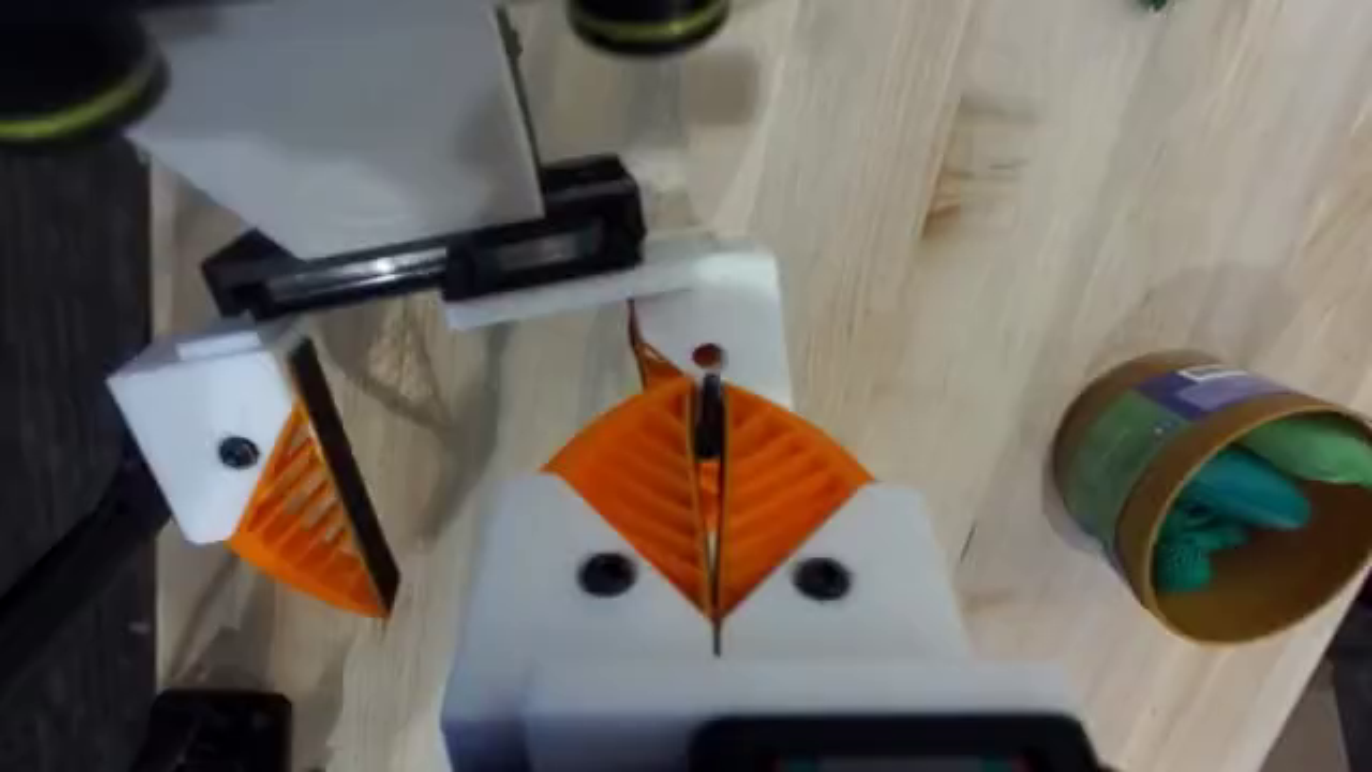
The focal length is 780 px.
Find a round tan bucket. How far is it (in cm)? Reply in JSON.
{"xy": [1115, 464], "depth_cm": 40.7}
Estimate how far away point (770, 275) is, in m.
0.212
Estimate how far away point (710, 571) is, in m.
0.132
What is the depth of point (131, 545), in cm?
31.4
